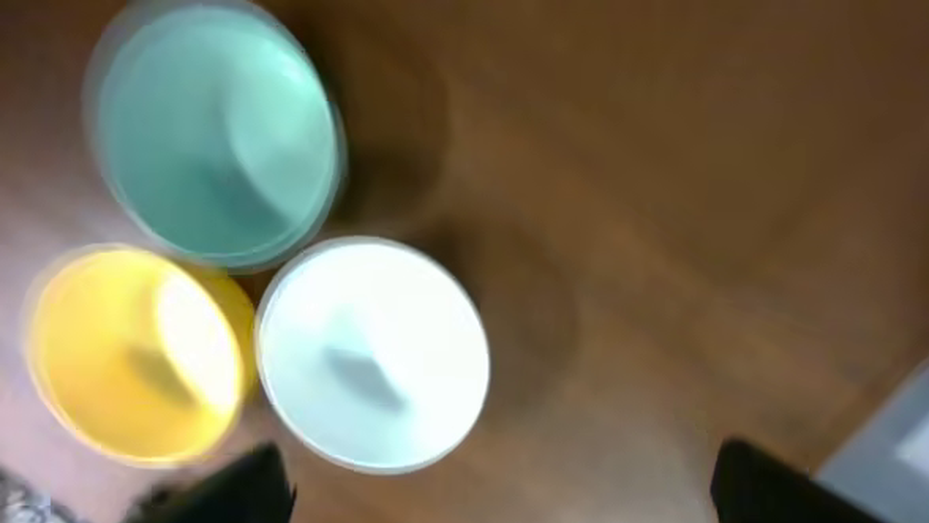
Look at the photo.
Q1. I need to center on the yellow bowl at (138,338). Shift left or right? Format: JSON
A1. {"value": "left"}

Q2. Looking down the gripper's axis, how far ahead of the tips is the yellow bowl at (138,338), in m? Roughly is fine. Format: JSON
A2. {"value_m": 0.20}

